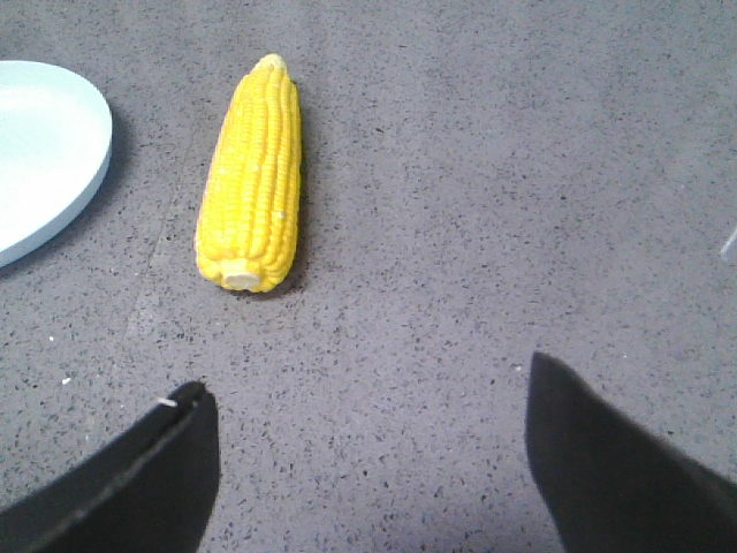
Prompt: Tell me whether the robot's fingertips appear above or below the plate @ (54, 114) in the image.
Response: Below

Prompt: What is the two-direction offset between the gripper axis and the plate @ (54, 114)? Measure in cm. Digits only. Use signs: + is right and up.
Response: -21.6, 2.9

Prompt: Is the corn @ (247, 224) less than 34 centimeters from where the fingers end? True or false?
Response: True

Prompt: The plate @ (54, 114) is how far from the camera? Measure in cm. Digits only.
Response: 38.8

